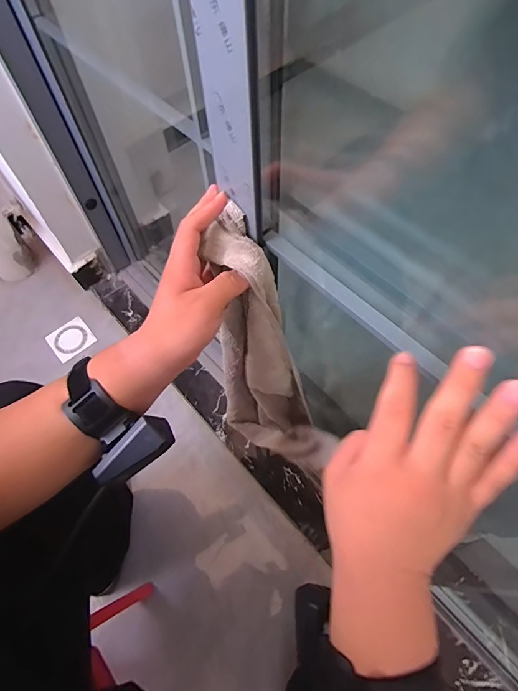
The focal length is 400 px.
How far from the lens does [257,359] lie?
0.44 metres

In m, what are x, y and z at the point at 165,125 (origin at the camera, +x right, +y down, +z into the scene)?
(-0.284, -0.668, 1.222)

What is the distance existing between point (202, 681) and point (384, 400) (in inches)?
27.02

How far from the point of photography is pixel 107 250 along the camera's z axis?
1.02 m

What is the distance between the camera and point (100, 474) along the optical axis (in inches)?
13.30

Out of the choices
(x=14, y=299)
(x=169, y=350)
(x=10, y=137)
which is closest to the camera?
(x=169, y=350)

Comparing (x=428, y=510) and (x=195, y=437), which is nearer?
(x=428, y=510)

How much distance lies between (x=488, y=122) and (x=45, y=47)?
7.475 ft

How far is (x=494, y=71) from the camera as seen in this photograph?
2032mm

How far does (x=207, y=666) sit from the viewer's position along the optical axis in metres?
0.68

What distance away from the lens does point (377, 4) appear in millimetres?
1574

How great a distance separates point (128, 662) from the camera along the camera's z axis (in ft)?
2.29

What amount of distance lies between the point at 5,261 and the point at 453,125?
2244mm

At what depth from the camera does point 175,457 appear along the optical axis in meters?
0.89

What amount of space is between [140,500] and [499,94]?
8.188ft

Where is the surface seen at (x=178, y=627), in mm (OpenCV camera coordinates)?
(-145, 509, 725)

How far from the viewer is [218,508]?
833 millimetres

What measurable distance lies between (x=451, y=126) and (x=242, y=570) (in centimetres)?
237.1

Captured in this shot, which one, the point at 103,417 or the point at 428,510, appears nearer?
the point at 428,510

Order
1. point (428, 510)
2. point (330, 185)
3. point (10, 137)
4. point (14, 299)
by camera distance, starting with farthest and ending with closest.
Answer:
point (14, 299), point (10, 137), point (330, 185), point (428, 510)

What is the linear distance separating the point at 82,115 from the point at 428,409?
2.526 ft

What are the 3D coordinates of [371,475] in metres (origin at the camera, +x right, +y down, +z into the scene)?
(0.071, 0.082, 0.254)

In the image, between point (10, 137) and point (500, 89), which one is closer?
point (10, 137)
